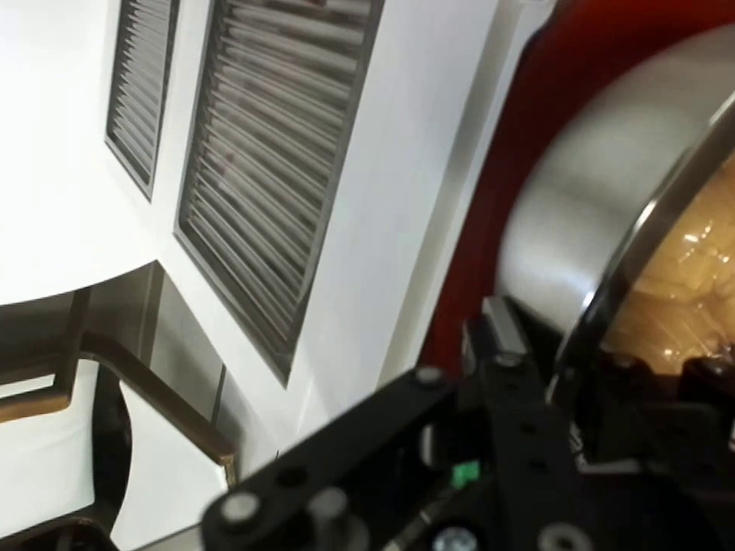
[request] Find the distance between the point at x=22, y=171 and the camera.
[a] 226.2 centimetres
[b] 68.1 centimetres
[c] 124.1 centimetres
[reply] b
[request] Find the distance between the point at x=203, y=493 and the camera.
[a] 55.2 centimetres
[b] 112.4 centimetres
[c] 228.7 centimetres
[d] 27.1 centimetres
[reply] b
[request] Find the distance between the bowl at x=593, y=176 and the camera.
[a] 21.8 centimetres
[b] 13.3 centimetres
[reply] b
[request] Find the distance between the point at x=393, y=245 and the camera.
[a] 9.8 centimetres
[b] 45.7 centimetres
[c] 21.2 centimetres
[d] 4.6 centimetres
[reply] c
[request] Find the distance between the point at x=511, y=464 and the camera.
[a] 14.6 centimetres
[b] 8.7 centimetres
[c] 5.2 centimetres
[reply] b
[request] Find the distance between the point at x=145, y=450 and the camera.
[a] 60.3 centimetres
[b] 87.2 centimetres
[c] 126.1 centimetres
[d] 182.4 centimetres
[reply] c
